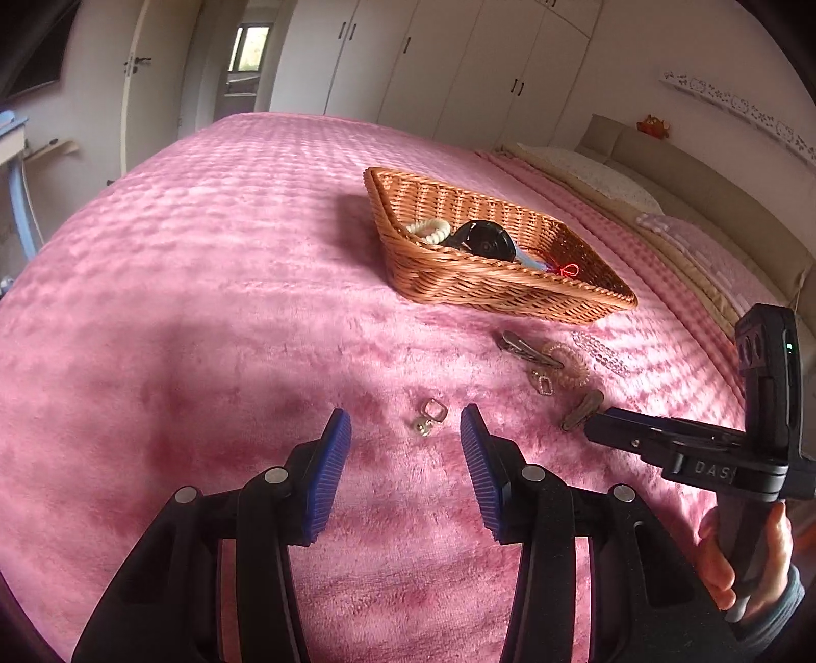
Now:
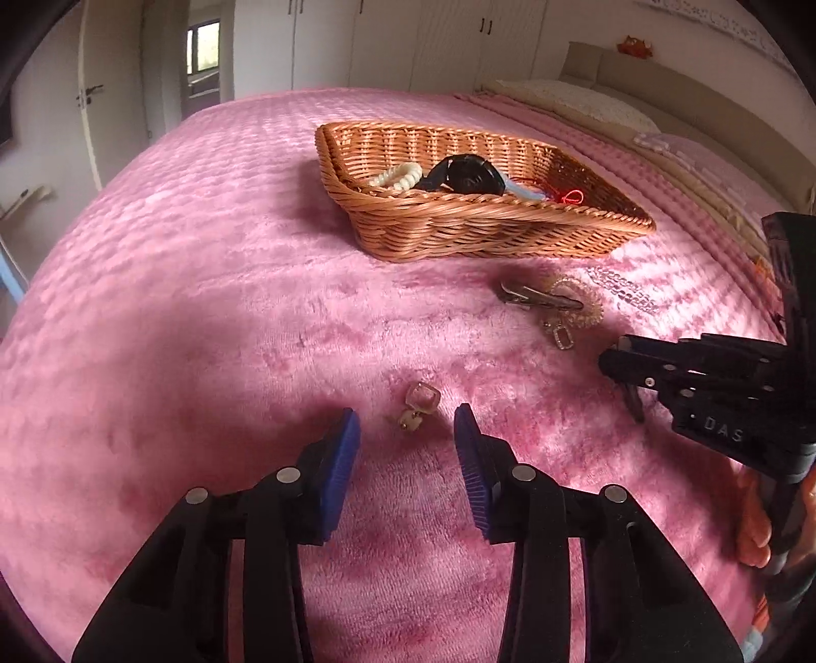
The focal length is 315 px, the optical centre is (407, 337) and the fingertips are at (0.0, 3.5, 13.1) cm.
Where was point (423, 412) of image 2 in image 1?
[433, 421]
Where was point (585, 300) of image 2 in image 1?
[566, 358]
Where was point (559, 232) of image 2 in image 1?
[553, 299]
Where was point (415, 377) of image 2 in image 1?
[428, 394]
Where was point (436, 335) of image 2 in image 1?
[446, 366]
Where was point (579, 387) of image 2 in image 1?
[554, 424]
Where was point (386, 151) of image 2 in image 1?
[418, 203]
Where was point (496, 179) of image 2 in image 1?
[509, 247]
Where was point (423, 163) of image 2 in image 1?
[448, 220]
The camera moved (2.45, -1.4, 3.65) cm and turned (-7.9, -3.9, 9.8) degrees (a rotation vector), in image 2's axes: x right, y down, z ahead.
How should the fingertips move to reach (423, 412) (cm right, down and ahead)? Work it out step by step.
Same point in image 1: (433, 421)
Lens distortion: small
Without the rotation = (433, 421) rotated by (7.9, 3.9, -9.8) degrees = (464, 369)
Parallax in y = 369 − 412 = -43 px
Pixels from centre = 369 − 337 = 32 px
Depth = (focal length × move down − pixels from centre × move ahead) ÷ parallax = (315 × (-1.4) − 32 × 3.65) ÷ (-43) = (-441 − 116.8) ÷ (-43) = -557.8 ÷ (-43) = 13.0 cm
Right of the camera = (x − centre x) × depth ÷ focal length = (423 − 407) × 13.0 ÷ 315 = 0.7 cm
Down from the camera = (y − centre y) × depth ÷ focal length = (412 − 337) × 13.0 ÷ 315 = 3.1 cm
From the fingertips = (right, down, depth) − fingertips = (0.7, 3.1, 13.0) − (0.0, 3.5, 13.1) = (0.7, -0.4, -0.1) cm
If I closed now, would that point be between the fingertips? yes
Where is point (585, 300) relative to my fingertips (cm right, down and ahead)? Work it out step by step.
Same point in image 1: (566, 358)
Lens distortion: too large to triangulate
Depth by eye ≈ 20.6 cm
Right of the camera ≈ 13.2 cm
Down from the camera ≈ -2.8 cm
From the fingertips = (right, down, depth) − fingertips = (13.2, -2.8, 20.6) − (0.0, 3.5, 13.1) = (13.2, -6.3, 7.5) cm
If I closed now, would that point be between the fingertips? no
